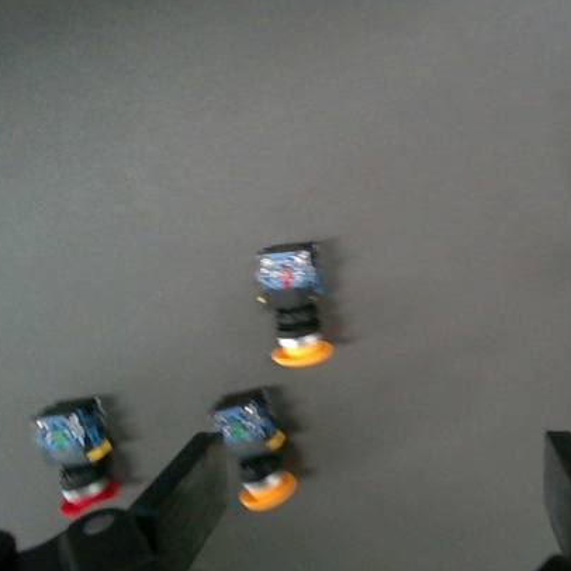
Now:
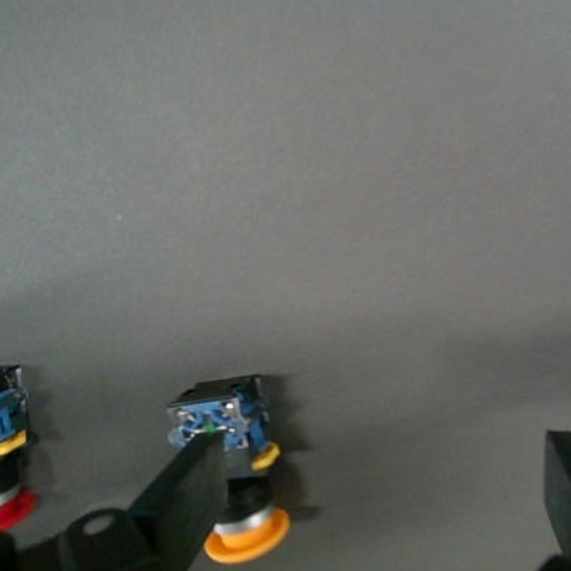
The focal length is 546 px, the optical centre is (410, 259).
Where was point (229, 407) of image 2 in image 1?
[247, 409]
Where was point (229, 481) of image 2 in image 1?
[249, 460]
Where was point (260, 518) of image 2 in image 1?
[274, 477]
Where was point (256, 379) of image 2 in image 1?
[263, 390]
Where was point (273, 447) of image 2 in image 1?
[280, 434]
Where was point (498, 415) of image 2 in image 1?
[425, 397]
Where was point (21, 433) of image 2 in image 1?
[106, 441]
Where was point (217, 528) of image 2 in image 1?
[245, 486]
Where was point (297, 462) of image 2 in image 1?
[297, 440]
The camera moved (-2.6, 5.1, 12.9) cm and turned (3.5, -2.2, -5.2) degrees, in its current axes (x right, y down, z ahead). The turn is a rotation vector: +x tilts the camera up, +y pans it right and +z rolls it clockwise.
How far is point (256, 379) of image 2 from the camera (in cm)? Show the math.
Same point in image 1: (263, 390)
Lens distortion: small
Corrected for the turn = (263, 390) rotated by (-3.5, 2.2, 5.2) degrees = (270, 411)
Parallax in y = 411 - 379 = 32 px
Pixels from centre = 411 - 259 = 152 px
Depth = (focal length · move down - pixels from centre · move ahead) / parallax = (546 · 5.1 - 152 · 12.9) / 32 = (2784.6 - 1960.8) / 32 = 823.8 / 32 = 25.7 cm
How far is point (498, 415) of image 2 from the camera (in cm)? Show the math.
Same point in image 1: (425, 397)
Lens distortion: small
Corrected for the turn = (425, 397) rotated by (-3.5, 2.2, 5.2) degrees = (432, 435)
Parallax in x = 432 - 498 = -66 px
Pixels from centre = 432 - 410 = 22 px
Depth = (focal length · move right - pixels from centre · move ahead) / parallax = (546 · (-2.6) - 22 · 12.9) / (-66) = (-1419.6 - 283.8) / (-66) = -1703.4 / (-66) = 25.8 cm
